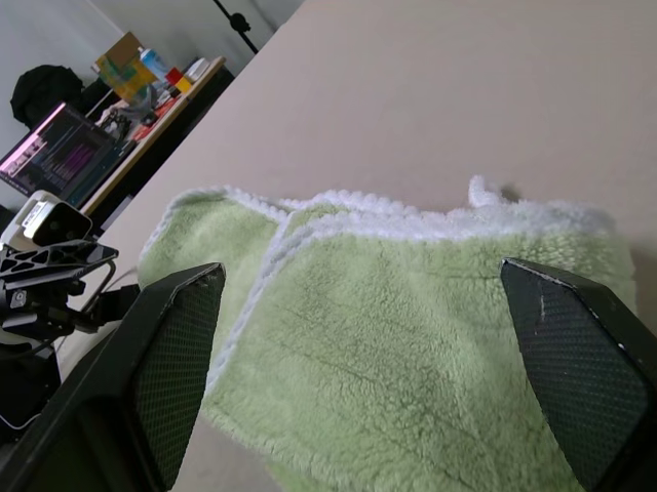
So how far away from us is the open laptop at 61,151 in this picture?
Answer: 1128mm
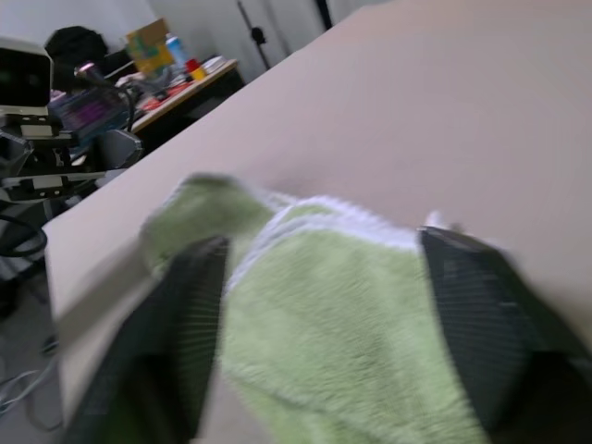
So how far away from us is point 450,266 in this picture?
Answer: 84mm
